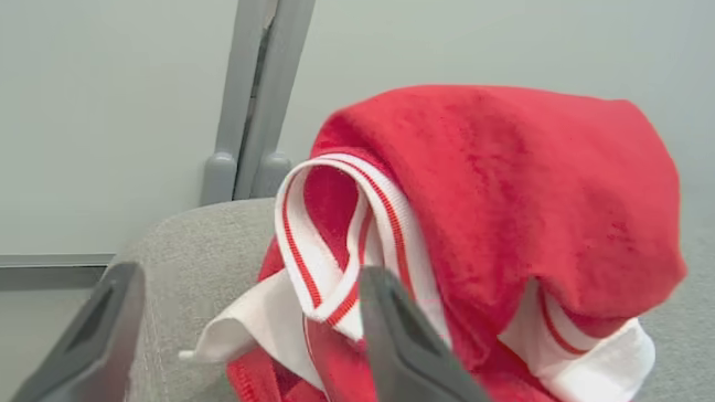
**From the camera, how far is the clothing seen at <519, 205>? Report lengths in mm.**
Around 178 millimetres.

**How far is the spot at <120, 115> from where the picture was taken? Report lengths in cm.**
Around 55.1 centimetres.

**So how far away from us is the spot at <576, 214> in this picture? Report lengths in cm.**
Around 17.4 centimetres.

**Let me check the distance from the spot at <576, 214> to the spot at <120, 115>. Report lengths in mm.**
Around 499 millimetres.

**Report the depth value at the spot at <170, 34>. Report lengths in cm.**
Around 52.8 centimetres.

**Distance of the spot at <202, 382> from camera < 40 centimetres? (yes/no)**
Yes.

